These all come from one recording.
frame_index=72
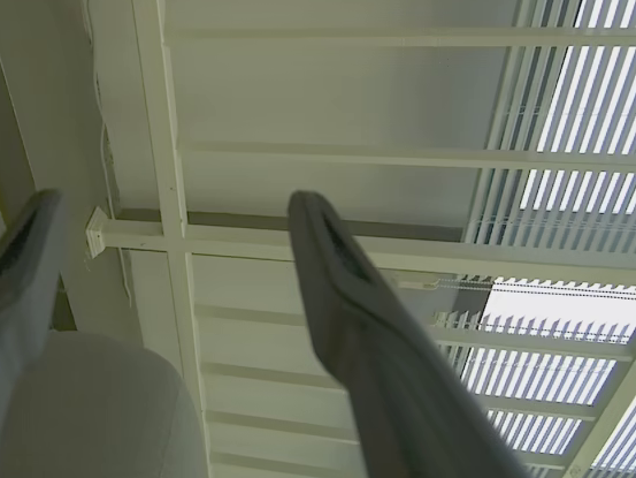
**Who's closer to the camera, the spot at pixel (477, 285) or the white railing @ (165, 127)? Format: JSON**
{"answer": "white railing @ (165, 127)"}

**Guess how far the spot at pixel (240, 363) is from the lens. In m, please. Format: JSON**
{"answer_m": 1.28}

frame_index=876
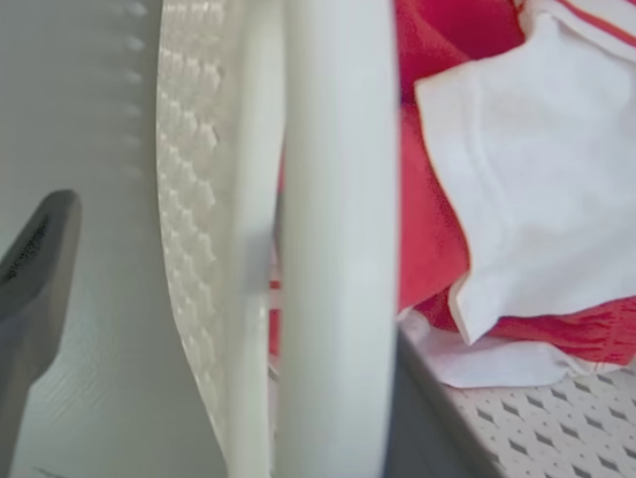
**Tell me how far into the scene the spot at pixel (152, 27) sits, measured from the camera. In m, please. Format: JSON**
{"answer_m": 0.18}

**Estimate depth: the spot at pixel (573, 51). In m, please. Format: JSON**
{"answer_m": 0.17}

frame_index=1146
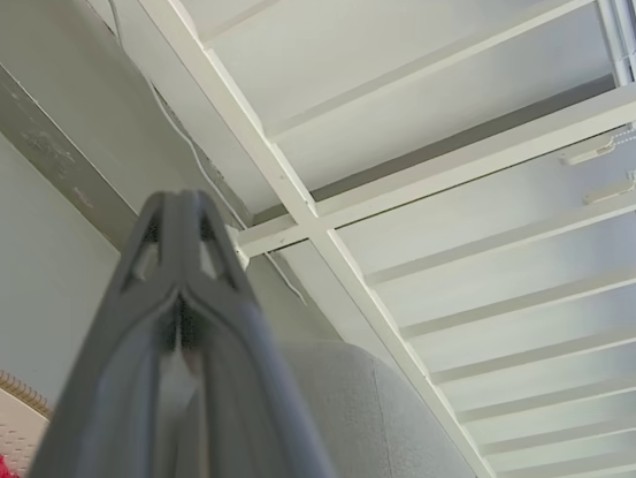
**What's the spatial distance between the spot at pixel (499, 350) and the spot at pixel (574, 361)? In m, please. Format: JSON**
{"answer_m": 0.16}

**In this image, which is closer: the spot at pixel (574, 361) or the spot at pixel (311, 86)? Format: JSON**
{"answer": "spot at pixel (311, 86)"}

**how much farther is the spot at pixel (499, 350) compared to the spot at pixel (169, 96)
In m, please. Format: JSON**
{"answer_m": 0.35}

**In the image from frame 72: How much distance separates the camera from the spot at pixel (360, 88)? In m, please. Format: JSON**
{"answer_m": 1.08}

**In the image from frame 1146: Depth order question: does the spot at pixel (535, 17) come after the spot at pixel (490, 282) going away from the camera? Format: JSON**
{"answer": false}

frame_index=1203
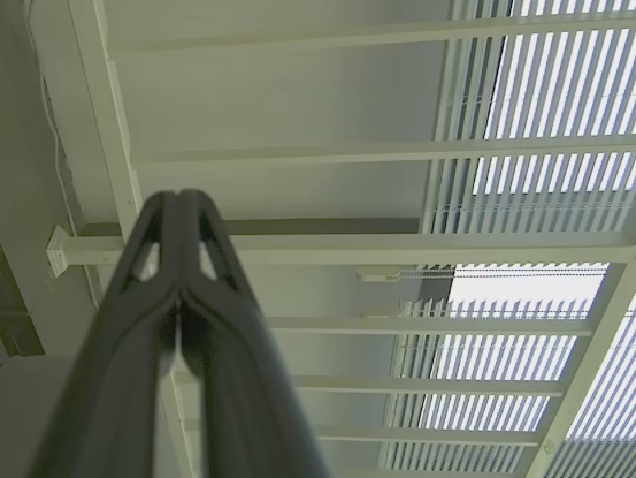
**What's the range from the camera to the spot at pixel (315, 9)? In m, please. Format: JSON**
{"answer_m": 0.97}

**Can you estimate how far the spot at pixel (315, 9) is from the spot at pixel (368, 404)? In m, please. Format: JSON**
{"answer_m": 0.88}

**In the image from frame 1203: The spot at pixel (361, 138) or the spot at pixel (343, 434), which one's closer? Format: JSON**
{"answer": "spot at pixel (361, 138)"}

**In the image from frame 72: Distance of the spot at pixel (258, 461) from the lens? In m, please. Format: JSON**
{"answer_m": 1.51}

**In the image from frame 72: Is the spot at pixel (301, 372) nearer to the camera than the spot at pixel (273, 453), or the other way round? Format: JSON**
{"answer": "spot at pixel (301, 372)"}

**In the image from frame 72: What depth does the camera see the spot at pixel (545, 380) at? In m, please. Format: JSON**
{"answer_m": 1.30}

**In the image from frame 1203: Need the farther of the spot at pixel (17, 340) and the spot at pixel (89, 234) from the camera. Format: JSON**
{"answer": "spot at pixel (89, 234)"}

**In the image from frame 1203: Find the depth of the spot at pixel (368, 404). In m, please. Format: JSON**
{"answer_m": 1.39}

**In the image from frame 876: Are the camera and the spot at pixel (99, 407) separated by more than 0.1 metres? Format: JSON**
{"answer": true}

